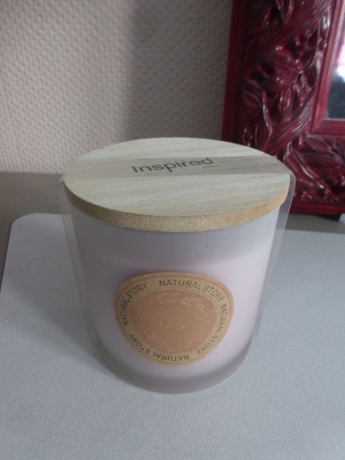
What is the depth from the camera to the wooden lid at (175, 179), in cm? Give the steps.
Edges: (63, 184), (290, 184)
Physical span across the line of sight ~ 8.7 cm
Apparent span = 290 - 63 = 227 px
Focal length ~ 330 px
Depth = focal length * physical span / apparent span = 330 * 8.7 / 227 = 12.6 cm
